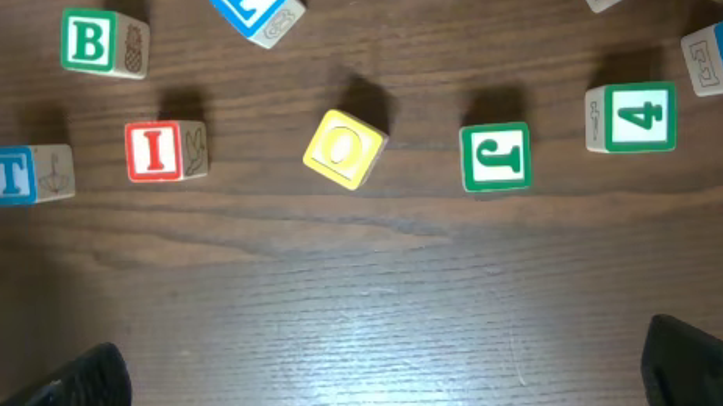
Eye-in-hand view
Query: In this photo, with respect to the green-faced cube seen at (630, 108), does the yellow-faced cube seen at (349, 142) appear left or right?
Result: Left.
Query: Is the yellow-faced cube seen at (349, 142) narrower than a width of 1 cm? (yes/no)
Result: No.
